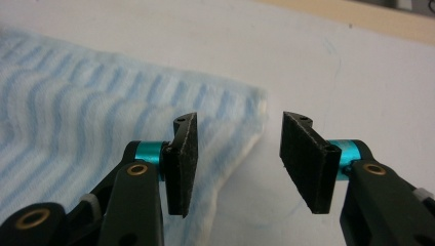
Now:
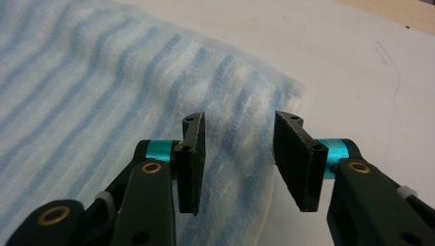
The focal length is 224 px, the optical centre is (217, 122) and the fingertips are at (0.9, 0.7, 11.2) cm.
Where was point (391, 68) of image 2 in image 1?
[335, 56]
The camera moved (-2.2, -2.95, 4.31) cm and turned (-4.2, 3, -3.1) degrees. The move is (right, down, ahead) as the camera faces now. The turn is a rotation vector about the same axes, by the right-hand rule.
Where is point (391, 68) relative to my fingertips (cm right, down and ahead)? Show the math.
Same point in image 1: (335, 56)
Lens distortion: small
Without the rotation = (335, 56) rotated by (4.2, -3, 3.1) degrees = (327, 46)
Shift in x = 327 - 391 = -64 px
Pixels from centre = 327 - 217 = 110 px
Depth = (focal length × move right - pixels from centre × move ahead) / shift = (224 × (-2.2) - 110 × 4.31) / (-64) = (-492.8 - 474.1) / (-64) = -966.9 / (-64) = 15.1 cm
Right of the camera ≈ 11.9 cm
Down from the camera ≈ -3.7 cm
From the fingertips = (right, down, depth) - fingertips = (11.9, -3.7, 15.1) - (0.9, 0.7, 11.2) = (11.0, -4.4, 3.9) cm
Between the fingers? no
